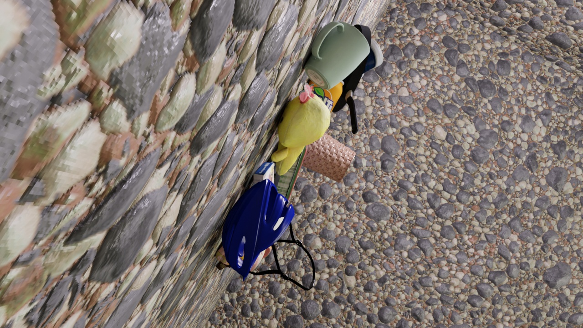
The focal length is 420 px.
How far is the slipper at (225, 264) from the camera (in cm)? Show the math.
Opposite edges: (215, 254), (268, 255)
True size across the view ≈ 14.1 cm
Size in pixels = √((268 - 215)² + (255 - 254)²) = 53 px
Depth = focal length × true size / size in pixels = 420 × 14.1 / 53 = 111.7 cm
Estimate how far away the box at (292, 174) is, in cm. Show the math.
Opposite edges: (306, 146), (287, 198)
True size across the view ≈ 14.9 cm
Size in pixels = √((306 - 287)² + (198 - 146)²) = 55 px
Depth = focal length × true size / size in pixels = 420 × 14.9 / 55 = 113.8 cm
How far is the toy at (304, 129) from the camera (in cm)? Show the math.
Opposite edges: (323, 100), (271, 158)
True size across the view ≈ 15.9 cm
Size in pixels = √((323 - 271)² + (158 - 100)²) = 78 px
Depth = focal length × true size / size in pixels = 420 × 15.9 / 78 = 85.6 cm
